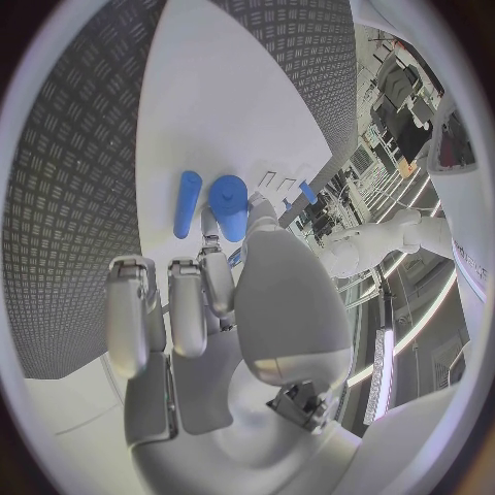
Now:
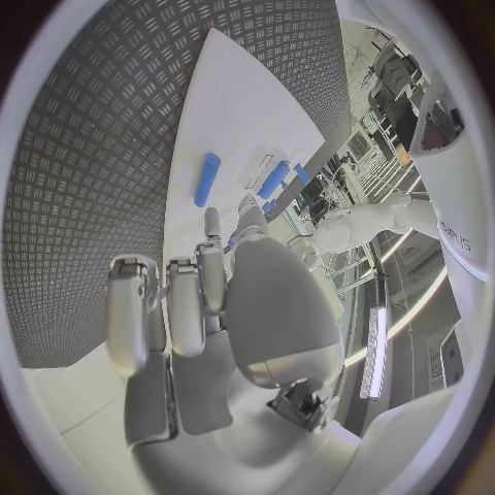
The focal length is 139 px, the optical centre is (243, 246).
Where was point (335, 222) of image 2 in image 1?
[343, 244]
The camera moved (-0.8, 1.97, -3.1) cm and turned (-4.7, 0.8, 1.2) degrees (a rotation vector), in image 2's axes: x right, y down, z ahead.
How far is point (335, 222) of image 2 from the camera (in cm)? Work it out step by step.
In image 1: (343, 244)
Lens distortion: too large to triangulate
Depth ≈ 36.3 cm
